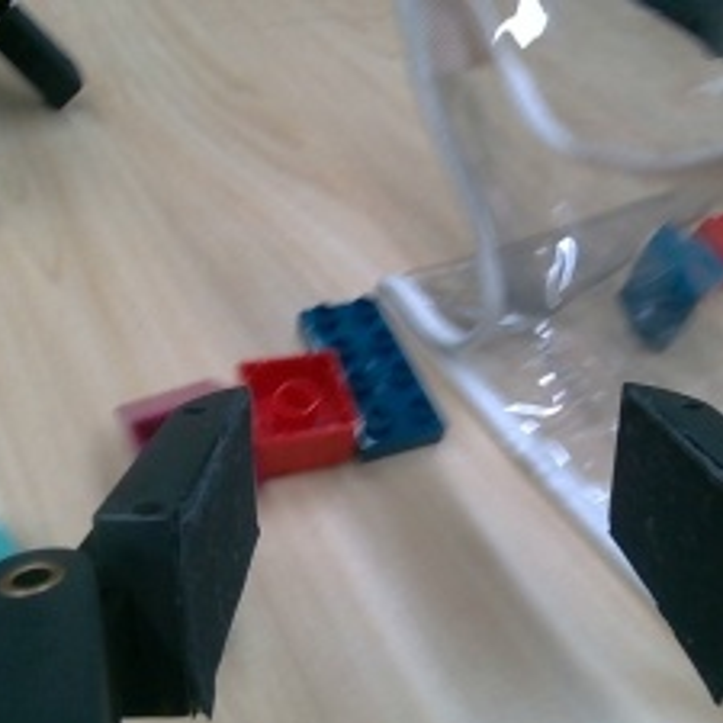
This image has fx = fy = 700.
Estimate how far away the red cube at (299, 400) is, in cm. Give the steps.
Real span ≈ 3.6 cm
Edge pixels: (291, 356), (312, 467)
Apparent span = √((312 − 291)² + (467 − 356)²) = 113 px
Distance = focal length × real span / apparent span = 700 × 3.6 / 113 = 22.3 cm
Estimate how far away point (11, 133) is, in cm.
31.1
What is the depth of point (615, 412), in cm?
26.1
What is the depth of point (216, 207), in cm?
30.2
